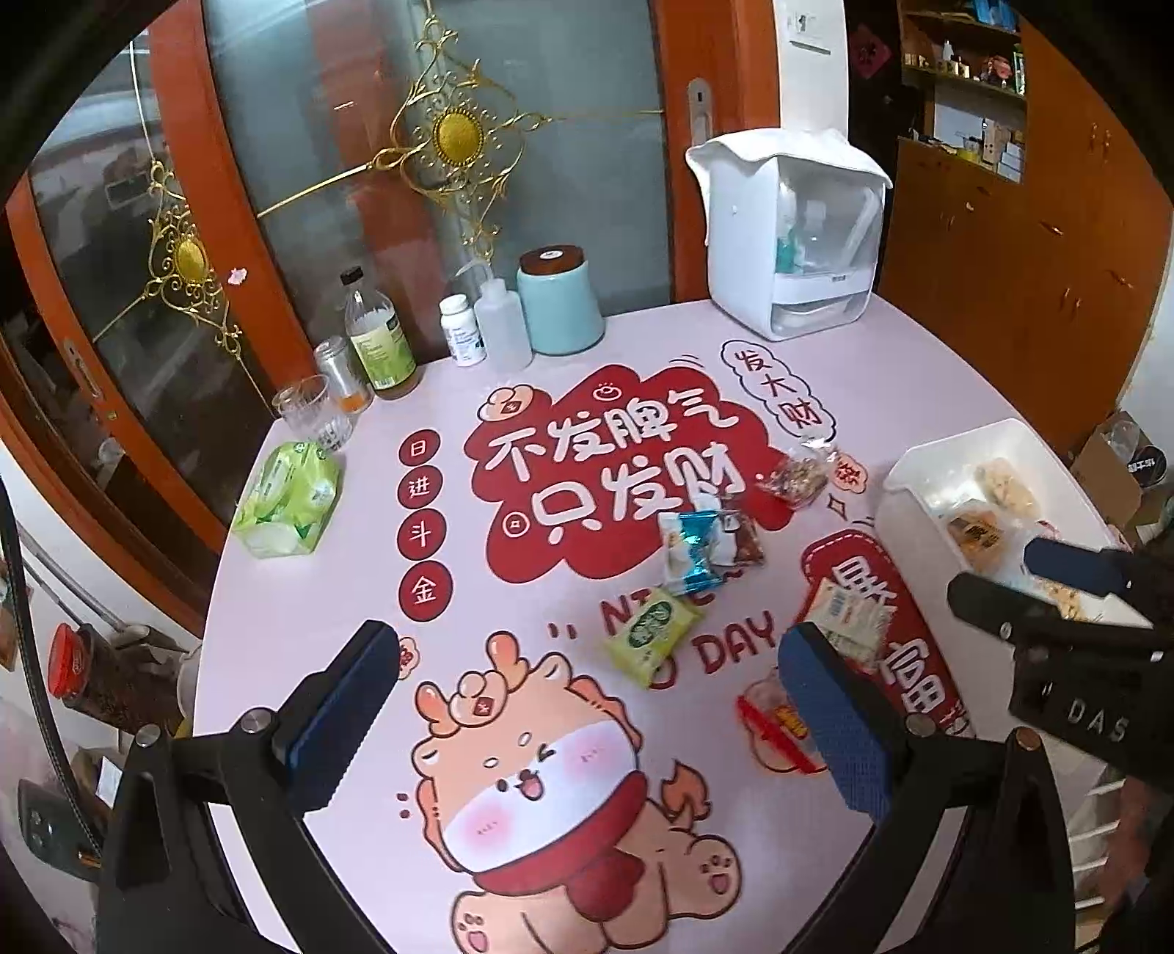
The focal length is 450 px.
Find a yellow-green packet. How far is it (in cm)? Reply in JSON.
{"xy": [646, 641], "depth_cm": 32.5}
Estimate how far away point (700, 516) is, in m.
0.391
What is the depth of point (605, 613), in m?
0.363
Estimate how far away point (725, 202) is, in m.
0.492
